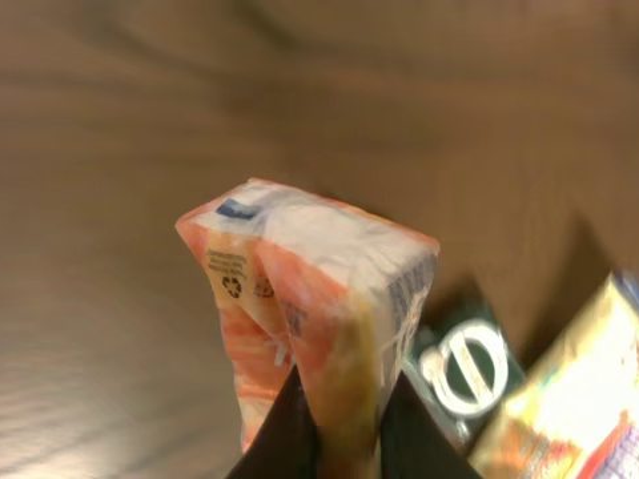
Operator: Report the depth value at point [495, 453]. (Unit: meters) No need to be exact.
Robot: 0.28 m
Operator: Find the depth of point [474, 20]. (Unit: meters) No need to be exact.
Robot: 0.31 m
Operator: How much distance separates the camera from point [601, 246] in meters? No need to be exact.
Robot: 0.35 m
Operator: What's the as-the-crow-flies distance from point [337, 198] to point [477, 217] in meters? No need to be exact.
Robot: 0.11 m
Operator: Please tell me the depth of point [129, 273] as seen from the camera. (Unit: meters) No need to be exact.
Robot: 0.24 m
Operator: Let me know the depth of point [337, 198]. (Unit: meters) No need to be exact.
Robot: 0.27 m
Operator: What's the distance to point [477, 217] from the camera position in meters? No need to be exact.
Robot: 0.31 m
